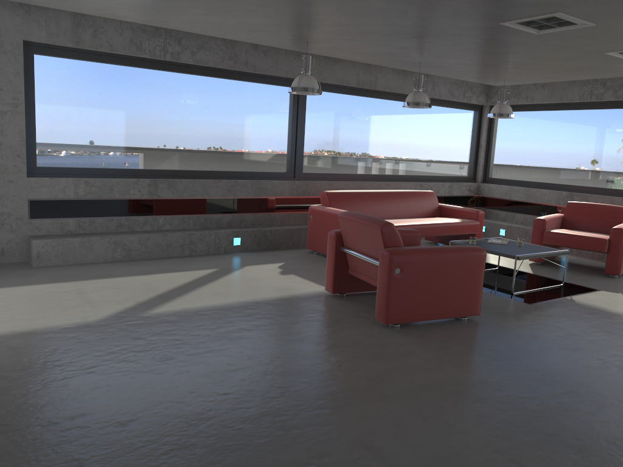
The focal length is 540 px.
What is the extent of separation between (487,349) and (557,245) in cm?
436

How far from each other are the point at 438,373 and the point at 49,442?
2.38 m

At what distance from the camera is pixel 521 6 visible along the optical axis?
420 centimetres

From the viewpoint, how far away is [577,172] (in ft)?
30.0

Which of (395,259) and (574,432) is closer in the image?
(574,432)

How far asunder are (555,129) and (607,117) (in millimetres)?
889

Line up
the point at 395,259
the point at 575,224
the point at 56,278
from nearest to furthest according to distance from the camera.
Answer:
1. the point at 395,259
2. the point at 56,278
3. the point at 575,224

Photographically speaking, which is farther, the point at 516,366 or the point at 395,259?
the point at 395,259

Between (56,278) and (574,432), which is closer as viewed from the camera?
(574,432)

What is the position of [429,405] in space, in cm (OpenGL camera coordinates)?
(70, -102, -319)

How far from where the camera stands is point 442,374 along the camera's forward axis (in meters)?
3.65

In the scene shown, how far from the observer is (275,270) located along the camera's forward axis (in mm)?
6459

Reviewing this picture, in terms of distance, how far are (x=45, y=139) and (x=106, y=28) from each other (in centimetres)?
148

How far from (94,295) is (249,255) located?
8.33 ft

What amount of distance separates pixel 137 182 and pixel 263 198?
1834mm

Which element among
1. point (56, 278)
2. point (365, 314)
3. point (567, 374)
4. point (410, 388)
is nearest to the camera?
point (410, 388)

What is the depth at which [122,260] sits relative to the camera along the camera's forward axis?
6.53 m

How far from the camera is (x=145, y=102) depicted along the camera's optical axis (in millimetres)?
6852

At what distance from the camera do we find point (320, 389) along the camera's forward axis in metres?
3.33

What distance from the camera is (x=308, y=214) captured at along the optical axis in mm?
8378

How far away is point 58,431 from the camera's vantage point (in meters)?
2.70

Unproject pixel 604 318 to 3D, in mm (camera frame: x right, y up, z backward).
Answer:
(2812, -820, -5178)

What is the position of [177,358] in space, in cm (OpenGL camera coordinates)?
(-92, -85, -369)
